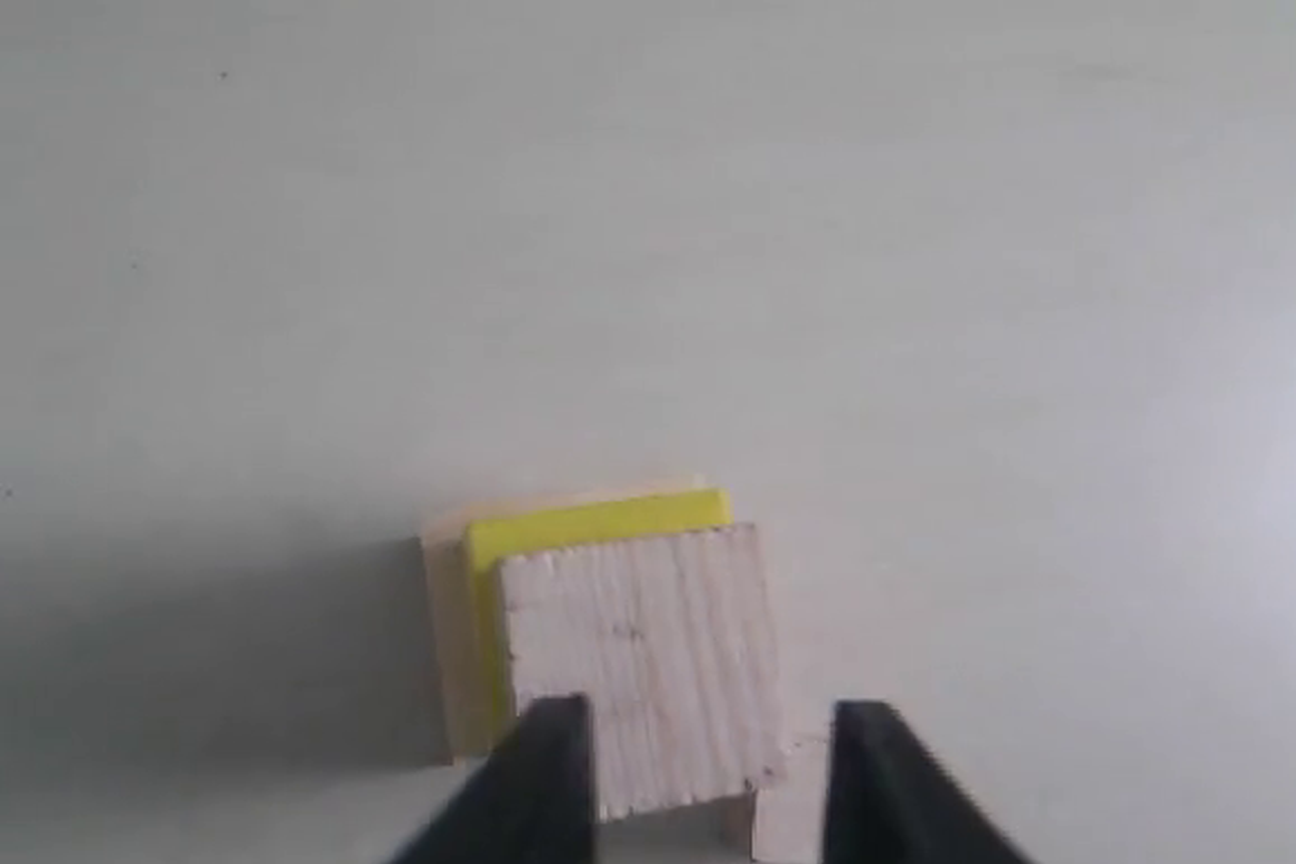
In reality, the small wooden cube @ (650, 625) is 4.7 centimetres wide.
The small wooden cube @ (650, 625) is at a depth of 19.8 centimetres.
